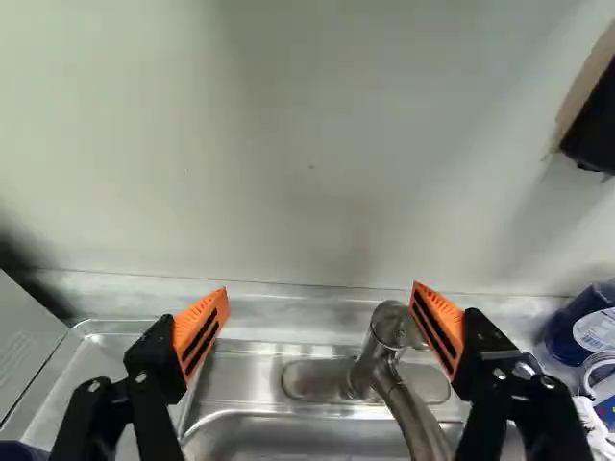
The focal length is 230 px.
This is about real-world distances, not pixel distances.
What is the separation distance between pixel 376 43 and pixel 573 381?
56.5 cm

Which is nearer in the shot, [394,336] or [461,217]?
[394,336]

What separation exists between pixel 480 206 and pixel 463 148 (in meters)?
0.08

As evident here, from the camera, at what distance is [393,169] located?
0.24 m

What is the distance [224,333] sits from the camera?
40.1 cm

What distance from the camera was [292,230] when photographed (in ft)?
0.99

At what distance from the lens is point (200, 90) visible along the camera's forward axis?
200 mm

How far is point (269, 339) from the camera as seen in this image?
40.2 centimetres

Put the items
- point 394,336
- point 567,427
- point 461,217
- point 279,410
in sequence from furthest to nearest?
point 279,410
point 461,217
point 394,336
point 567,427

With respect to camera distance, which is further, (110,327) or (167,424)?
(110,327)

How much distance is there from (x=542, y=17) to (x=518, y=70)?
1.42 inches

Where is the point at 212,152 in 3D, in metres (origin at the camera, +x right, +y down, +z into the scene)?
(-0.107, -0.090, 0.237)

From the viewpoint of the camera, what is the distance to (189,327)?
130 millimetres

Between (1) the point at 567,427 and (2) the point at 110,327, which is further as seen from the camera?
(2) the point at 110,327

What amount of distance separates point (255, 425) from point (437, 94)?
453 mm

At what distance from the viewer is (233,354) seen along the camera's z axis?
0.38 metres

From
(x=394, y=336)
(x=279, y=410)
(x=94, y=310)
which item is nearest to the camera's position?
(x=394, y=336)

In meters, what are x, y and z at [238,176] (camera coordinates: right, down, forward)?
(-0.086, -0.069, 0.253)

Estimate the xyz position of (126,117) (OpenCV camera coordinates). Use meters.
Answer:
(-0.182, -0.116, 0.215)

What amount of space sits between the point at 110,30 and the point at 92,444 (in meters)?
0.27

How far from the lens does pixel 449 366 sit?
12.6 cm

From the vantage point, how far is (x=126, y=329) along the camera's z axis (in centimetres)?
38.6

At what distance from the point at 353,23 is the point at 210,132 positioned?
152mm
